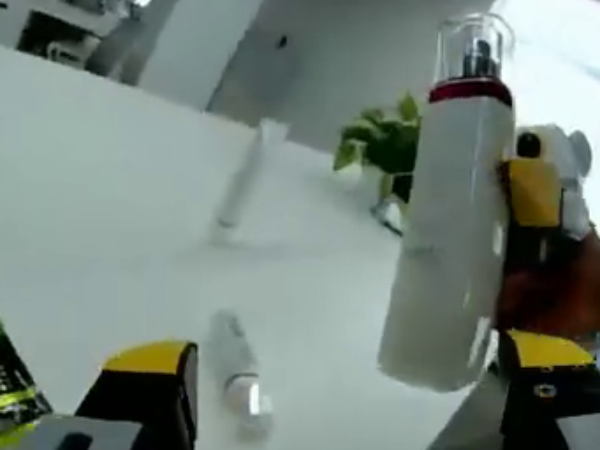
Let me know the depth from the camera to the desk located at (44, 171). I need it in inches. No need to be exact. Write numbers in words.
sixteen inches
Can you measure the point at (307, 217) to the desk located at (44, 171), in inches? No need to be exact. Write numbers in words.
twenty-two inches
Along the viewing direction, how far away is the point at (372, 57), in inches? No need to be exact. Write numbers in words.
one hundred seven inches
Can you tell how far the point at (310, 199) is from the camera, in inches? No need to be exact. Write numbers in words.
thirty-eight inches
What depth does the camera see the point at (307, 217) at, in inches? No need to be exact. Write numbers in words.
thirty-two inches
